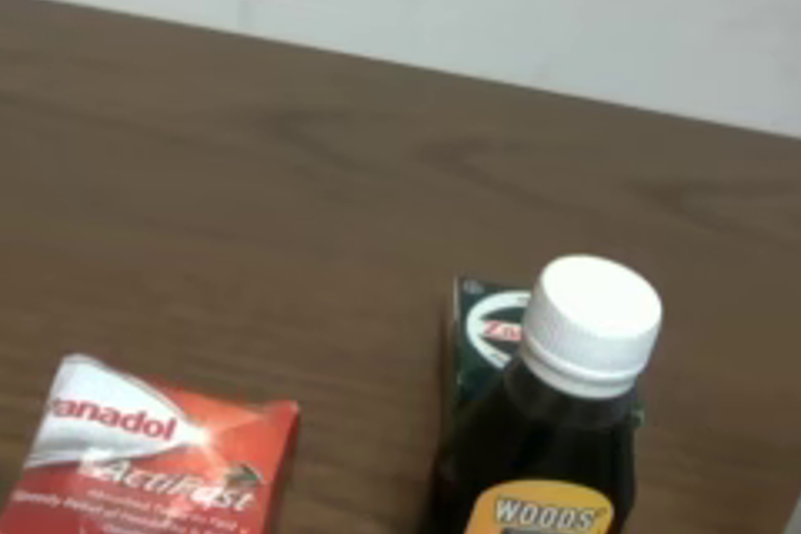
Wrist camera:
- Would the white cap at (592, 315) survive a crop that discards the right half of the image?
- no
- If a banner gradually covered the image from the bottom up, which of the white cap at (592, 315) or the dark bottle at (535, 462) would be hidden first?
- the dark bottle
